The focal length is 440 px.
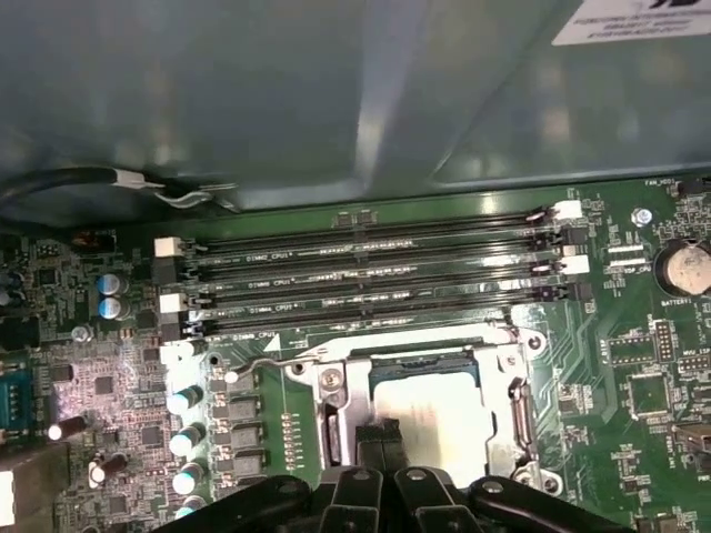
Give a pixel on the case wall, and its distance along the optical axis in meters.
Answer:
(332,101), 0.097 meters

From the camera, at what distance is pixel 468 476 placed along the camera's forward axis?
0.535 ft

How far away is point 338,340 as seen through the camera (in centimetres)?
17.2

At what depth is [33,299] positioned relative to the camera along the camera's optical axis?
0.170 metres

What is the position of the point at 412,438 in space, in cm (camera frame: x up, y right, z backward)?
(-6.2, 2.2, -16.4)

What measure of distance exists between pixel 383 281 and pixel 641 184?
11.6 cm

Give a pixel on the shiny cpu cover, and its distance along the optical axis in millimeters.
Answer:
[437, 416], 165 millimeters

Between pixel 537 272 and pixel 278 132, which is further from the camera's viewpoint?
pixel 537 272

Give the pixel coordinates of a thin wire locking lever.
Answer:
(264, 361)

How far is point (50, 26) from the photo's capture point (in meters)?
0.066

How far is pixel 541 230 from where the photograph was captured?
0.172 metres

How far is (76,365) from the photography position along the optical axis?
0.169 meters

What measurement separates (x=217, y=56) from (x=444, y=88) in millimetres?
46

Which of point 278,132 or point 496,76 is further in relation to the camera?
point 278,132

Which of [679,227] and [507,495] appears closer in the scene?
[507,495]

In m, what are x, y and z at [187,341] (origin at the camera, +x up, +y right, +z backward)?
(-0.026, -0.062, -0.163)

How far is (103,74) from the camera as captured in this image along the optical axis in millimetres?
80

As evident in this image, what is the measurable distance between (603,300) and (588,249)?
0.022 metres

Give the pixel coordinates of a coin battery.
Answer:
(680, 267)

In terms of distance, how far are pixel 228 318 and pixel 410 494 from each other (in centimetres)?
9.8

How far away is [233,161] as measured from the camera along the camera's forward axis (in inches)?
5.17
